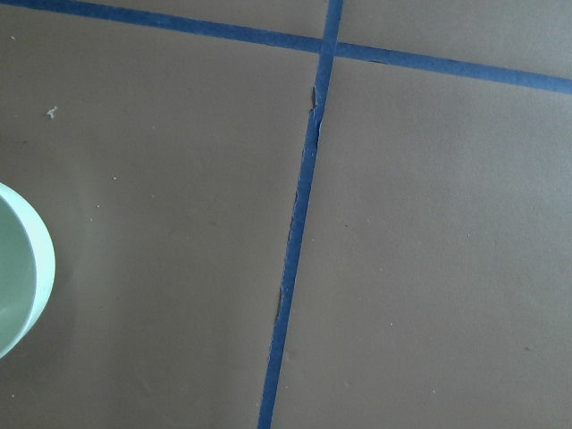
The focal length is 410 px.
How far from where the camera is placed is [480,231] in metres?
0.303

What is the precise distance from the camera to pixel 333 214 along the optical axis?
0.304m

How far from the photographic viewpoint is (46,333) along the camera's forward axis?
12.41 inches

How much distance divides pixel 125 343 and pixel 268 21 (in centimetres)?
26.1

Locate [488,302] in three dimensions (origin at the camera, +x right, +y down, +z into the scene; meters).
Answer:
(0.149, 0.066, 0.307)

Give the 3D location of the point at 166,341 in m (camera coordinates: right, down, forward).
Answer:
(-0.091, 0.098, 0.314)

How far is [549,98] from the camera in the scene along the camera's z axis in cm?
29.4

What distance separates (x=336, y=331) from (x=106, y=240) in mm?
185

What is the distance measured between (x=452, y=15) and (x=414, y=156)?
0.335ft

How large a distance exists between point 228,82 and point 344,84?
83 millimetres

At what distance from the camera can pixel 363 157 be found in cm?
30.0

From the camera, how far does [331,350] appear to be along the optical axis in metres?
0.312

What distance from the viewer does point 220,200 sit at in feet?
0.999

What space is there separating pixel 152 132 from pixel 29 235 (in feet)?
0.346

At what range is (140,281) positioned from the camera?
31.0 cm

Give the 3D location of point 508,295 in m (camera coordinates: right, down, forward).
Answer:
(0.164, 0.061, 0.306)

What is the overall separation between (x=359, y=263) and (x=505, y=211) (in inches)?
4.42

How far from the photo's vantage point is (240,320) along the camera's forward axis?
0.311 m
